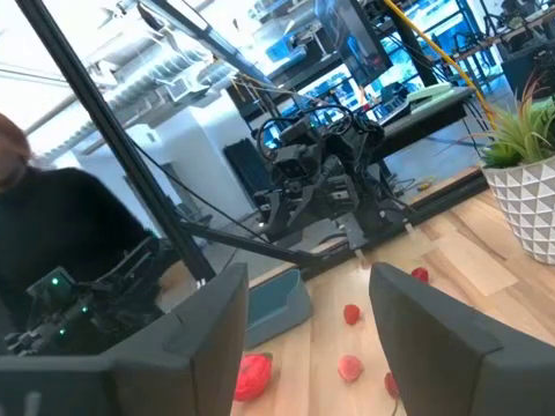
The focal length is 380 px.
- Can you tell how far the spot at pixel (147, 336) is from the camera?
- Around 6.4 cm
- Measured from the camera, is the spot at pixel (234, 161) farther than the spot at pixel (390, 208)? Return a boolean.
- True
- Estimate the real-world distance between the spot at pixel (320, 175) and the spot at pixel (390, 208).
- Around 24.1 cm
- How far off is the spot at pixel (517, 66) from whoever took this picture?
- Around 363.4 cm
